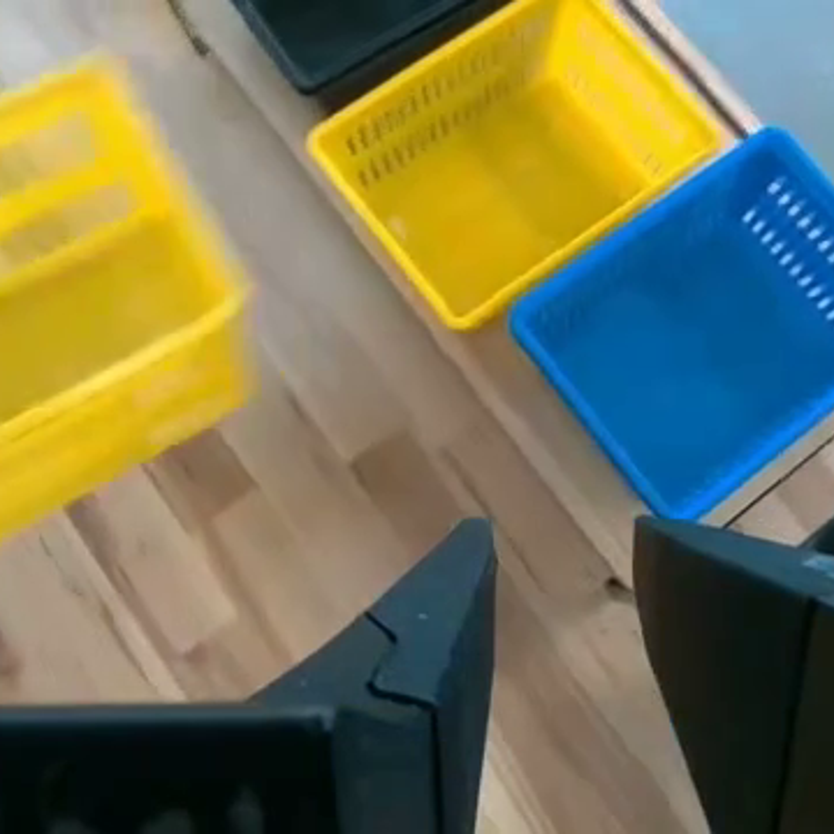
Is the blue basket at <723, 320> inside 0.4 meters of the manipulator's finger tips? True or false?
true
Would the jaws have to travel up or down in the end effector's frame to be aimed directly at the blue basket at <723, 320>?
down
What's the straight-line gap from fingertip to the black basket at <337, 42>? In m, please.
0.418 meters
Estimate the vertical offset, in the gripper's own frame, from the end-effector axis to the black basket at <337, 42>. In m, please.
up: 0.109 meters
